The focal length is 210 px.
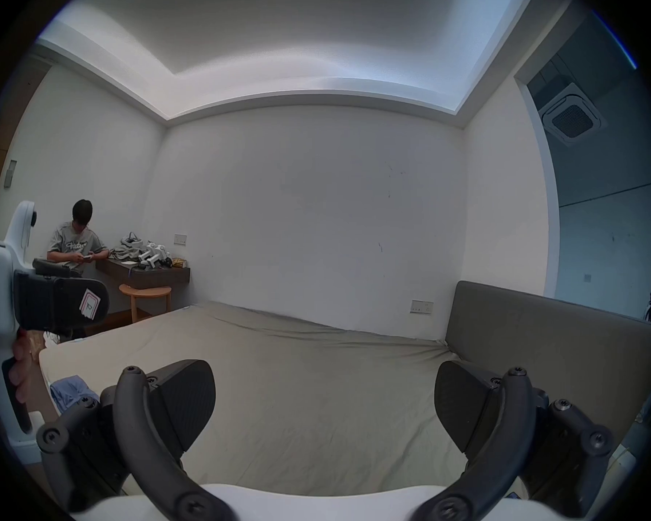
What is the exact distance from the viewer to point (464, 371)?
66mm

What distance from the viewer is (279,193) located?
1.545m

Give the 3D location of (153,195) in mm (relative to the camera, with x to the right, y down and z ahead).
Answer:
(-1924, -743, 1720)

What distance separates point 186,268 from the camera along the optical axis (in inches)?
63.21

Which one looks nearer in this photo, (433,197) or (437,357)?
(437,357)

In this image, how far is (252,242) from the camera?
1570mm

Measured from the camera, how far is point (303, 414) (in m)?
0.562

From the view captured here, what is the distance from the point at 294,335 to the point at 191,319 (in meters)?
0.700

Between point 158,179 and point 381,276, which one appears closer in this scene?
point 381,276

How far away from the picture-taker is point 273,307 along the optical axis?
5.088 ft

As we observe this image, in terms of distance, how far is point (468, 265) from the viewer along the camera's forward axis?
1294 millimetres

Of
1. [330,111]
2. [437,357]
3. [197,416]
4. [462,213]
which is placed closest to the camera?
[197,416]

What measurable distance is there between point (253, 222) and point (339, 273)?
79.2 centimetres

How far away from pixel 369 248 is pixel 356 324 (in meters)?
0.575

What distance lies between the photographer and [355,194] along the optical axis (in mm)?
1480

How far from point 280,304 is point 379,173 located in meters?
1.257

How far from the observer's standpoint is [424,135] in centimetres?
141.2

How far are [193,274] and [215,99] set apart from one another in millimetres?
1833

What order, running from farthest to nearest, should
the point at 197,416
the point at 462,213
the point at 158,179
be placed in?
the point at 158,179 → the point at 462,213 → the point at 197,416

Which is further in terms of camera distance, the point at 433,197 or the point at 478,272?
the point at 433,197

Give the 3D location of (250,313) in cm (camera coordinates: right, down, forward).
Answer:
(-58.0, 40.5, 149.0)

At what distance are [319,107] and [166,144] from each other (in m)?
1.834

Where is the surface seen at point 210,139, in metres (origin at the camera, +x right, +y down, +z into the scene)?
(-1.150, -1.218, 1.634)
